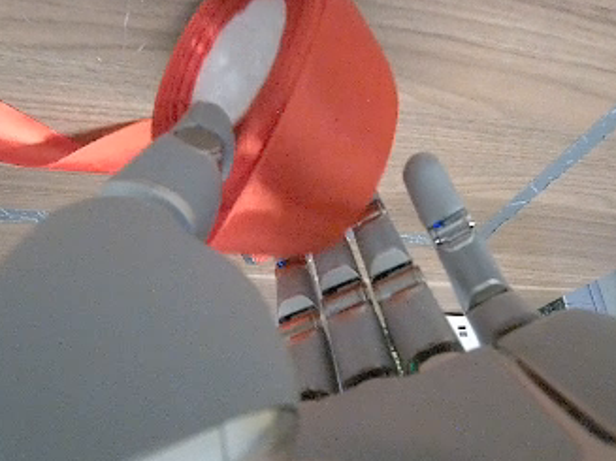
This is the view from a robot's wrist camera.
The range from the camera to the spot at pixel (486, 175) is 12.9 inches.
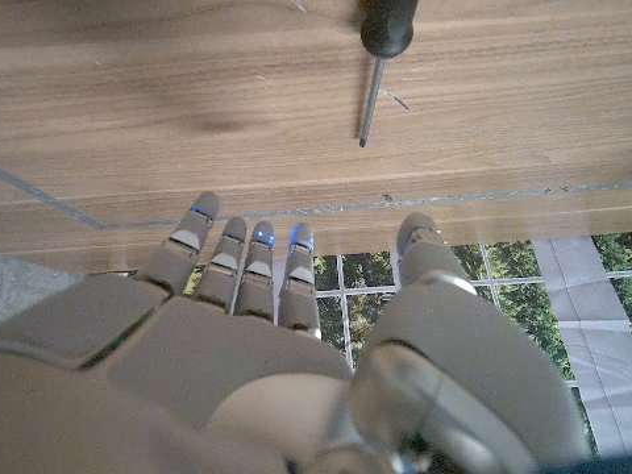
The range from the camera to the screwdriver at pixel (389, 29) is 6.0 inches.
